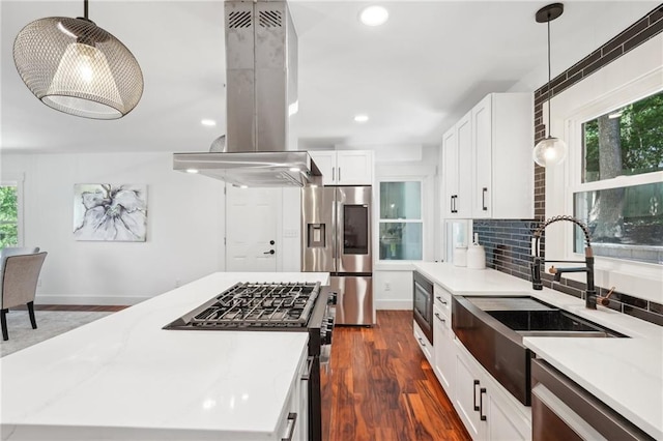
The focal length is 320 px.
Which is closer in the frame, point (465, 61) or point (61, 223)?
point (465, 61)

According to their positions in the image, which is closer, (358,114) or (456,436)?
(456,436)

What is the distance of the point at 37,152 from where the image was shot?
5.16 m

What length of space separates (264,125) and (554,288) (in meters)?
2.14

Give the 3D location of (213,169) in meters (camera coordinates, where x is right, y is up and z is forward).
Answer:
(-0.58, 0.25, 1.56)

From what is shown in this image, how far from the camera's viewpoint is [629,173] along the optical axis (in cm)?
164

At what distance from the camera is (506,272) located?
2727 millimetres

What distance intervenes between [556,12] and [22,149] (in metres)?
6.84

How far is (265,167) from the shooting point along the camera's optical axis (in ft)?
5.13

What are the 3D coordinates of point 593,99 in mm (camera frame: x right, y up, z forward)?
(1473, 680, 1774)

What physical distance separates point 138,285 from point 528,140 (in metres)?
5.69

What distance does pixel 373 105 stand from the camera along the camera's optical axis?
303cm

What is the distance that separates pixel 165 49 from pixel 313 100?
127cm

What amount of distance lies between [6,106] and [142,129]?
1.16m

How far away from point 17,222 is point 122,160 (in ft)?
6.84

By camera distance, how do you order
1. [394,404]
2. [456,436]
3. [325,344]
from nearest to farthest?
[325,344] < [456,436] < [394,404]

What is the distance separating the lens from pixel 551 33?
185 cm

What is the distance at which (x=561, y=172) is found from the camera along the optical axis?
208 centimetres

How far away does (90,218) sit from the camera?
17.0 ft

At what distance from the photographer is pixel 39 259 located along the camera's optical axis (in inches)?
158

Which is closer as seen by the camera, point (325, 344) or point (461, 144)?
point (325, 344)

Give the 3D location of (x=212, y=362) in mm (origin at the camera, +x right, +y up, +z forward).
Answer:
(-363, -436, 965)

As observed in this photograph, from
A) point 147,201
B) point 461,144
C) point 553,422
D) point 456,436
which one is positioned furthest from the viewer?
point 147,201
